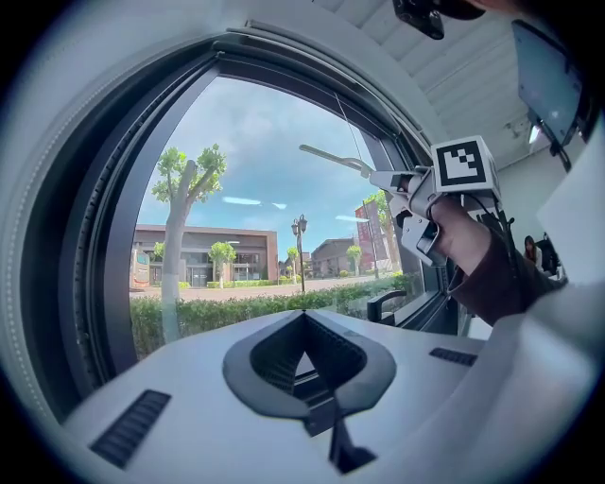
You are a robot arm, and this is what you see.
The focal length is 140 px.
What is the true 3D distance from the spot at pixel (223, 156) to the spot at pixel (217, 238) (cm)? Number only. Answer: 19.3
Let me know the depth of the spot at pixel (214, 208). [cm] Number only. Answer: 25.6
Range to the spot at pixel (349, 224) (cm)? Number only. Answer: 37.8
